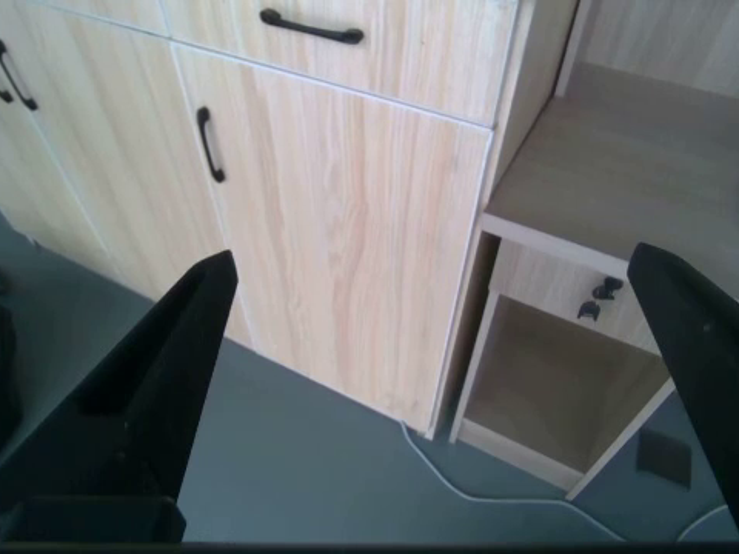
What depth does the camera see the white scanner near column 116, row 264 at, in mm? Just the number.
White scanner not found.

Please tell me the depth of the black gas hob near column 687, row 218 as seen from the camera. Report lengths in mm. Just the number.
Not in view.

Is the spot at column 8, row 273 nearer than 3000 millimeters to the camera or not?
Yep.

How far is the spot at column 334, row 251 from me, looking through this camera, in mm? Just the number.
768

